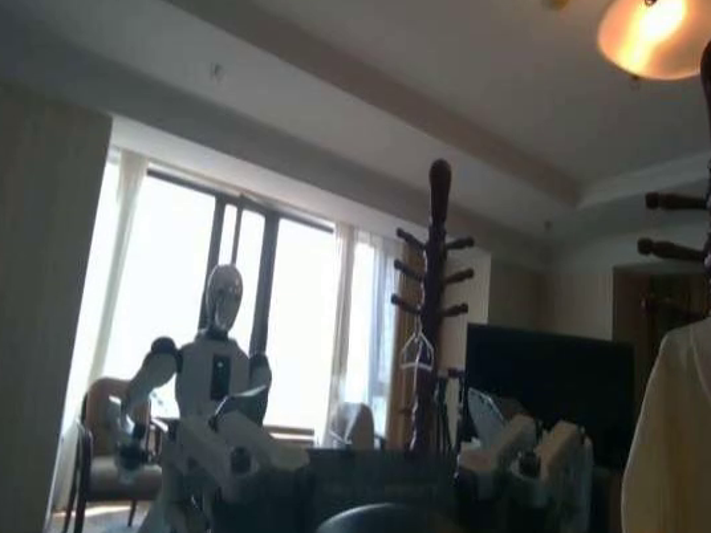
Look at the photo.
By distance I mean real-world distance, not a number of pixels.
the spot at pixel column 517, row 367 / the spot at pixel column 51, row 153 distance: 4.24 m
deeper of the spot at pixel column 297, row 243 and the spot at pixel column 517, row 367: the spot at pixel column 297, row 243
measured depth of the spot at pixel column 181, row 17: 2.52 m
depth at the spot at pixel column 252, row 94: 3.15 m
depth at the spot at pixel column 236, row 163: 3.56 m
